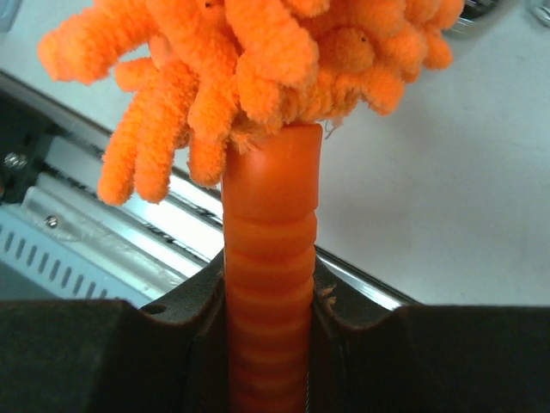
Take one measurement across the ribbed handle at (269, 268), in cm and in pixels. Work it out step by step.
Actual span ≈ 2.3 cm
Edges: (225, 266), (313, 270)
Apparent span = sqrt((313 - 225)^2 + (270 - 266)^2) = 88 px
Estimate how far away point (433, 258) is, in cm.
21.0
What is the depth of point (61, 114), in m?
0.243
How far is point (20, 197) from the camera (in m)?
0.248
